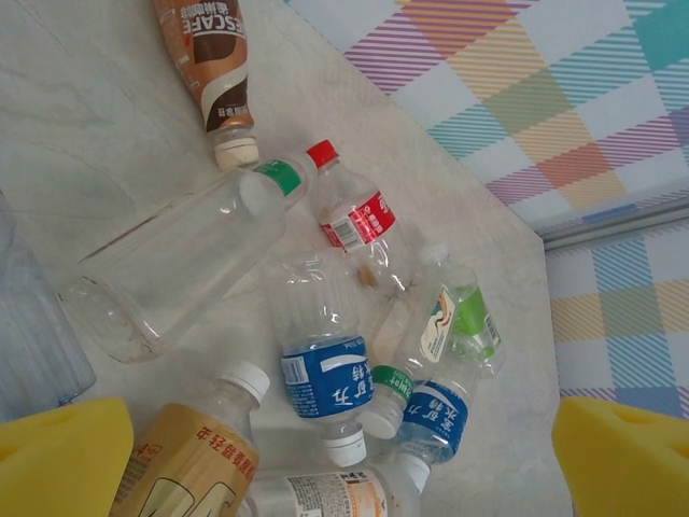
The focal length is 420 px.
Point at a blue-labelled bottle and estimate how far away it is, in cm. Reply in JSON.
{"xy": [323, 378], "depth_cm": 29.4}
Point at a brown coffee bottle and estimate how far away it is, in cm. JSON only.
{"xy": [215, 64], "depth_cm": 29.9}
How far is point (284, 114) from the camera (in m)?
0.402
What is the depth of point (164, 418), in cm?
22.7
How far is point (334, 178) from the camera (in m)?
0.382
